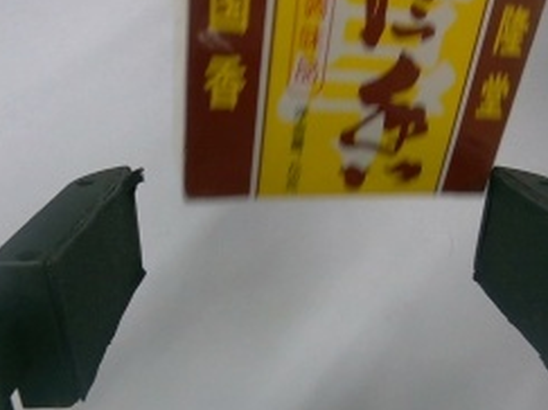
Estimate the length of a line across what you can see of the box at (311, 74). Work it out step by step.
Real size ≈ 6.2 cm
Endpoints: (188, 74), (522, 74)
Apparent size = 522 − 188 = 334 px
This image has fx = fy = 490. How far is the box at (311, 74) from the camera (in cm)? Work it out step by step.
Depth = focal length × real size ÷ apparent size = 490 × 6.2 ÷ 334 = 9.1 cm
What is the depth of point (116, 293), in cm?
9.4
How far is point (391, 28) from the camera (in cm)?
8.5
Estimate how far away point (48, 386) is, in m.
0.079
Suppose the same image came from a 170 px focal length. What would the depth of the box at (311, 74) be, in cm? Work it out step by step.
Depth = focal length × real size ÷ apparent size = 170 × 6.2 ÷ 334 = 3.2 cm
